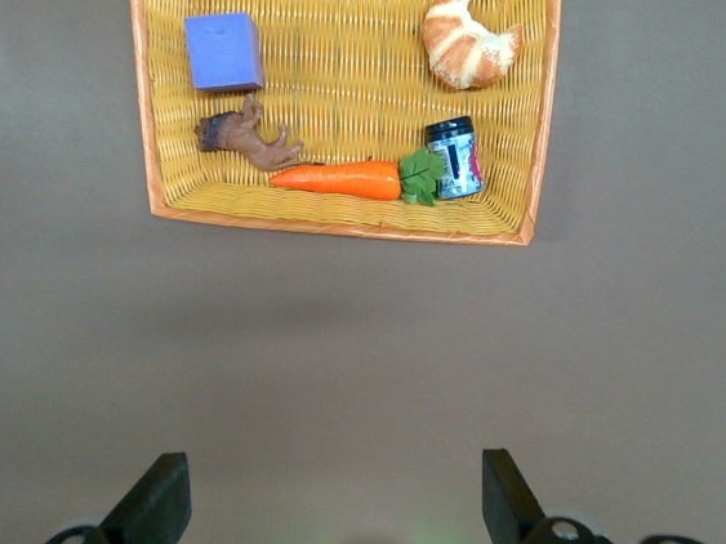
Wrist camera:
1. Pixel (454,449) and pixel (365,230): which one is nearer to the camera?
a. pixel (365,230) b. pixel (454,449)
a
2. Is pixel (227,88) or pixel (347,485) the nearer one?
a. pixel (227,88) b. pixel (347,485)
a
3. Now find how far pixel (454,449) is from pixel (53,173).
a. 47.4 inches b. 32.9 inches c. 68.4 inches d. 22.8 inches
d
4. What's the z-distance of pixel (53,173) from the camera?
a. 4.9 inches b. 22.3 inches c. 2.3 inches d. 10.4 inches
b
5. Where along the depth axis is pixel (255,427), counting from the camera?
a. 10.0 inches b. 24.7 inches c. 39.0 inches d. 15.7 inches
b
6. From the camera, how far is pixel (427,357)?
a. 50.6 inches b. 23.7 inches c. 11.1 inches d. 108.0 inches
b
